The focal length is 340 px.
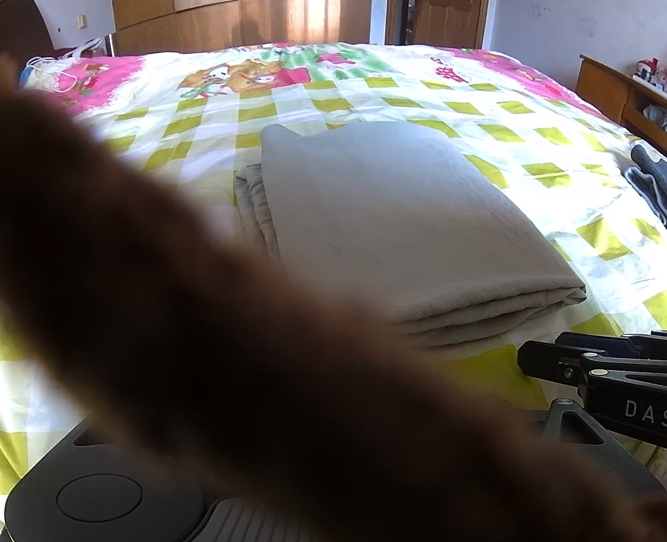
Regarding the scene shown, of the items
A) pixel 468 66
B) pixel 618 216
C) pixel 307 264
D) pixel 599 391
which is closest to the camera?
pixel 599 391

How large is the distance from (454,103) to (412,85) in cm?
10.1

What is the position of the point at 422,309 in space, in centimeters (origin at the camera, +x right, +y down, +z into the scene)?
(4.2, 1.8, 15.8)

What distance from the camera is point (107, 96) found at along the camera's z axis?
25.29 inches

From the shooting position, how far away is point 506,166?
1.138 feet

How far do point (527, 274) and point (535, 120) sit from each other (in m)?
0.448

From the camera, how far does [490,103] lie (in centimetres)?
51.7

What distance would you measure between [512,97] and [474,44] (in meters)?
2.669

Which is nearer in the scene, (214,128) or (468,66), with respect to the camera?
(214,128)

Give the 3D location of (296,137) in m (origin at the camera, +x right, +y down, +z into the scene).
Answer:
(-0.031, -0.112, 0.270)

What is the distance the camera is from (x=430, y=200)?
233 millimetres

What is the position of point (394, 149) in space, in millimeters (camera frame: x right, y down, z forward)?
(52, -107, 282)

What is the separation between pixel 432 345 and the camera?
17.6 centimetres

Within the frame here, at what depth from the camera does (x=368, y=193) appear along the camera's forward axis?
0.752ft

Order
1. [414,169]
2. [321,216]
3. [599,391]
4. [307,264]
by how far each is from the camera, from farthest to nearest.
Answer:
[414,169] → [321,216] → [307,264] → [599,391]

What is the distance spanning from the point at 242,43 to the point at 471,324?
232.9 centimetres

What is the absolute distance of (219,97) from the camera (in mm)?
524

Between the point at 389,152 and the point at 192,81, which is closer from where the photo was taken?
the point at 389,152

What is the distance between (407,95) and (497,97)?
198 mm

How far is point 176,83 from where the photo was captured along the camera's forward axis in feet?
2.136

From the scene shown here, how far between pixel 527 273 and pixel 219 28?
7.705ft

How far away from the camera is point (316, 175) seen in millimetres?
237

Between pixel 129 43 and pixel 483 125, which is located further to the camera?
pixel 129 43
